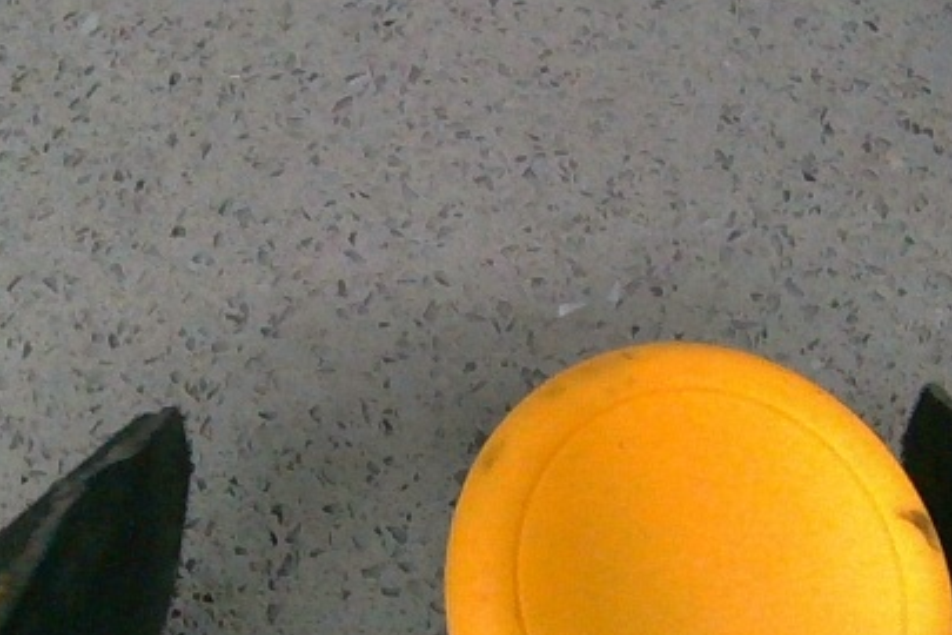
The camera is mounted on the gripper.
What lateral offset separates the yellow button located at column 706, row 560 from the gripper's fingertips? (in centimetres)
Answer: right by 1.1
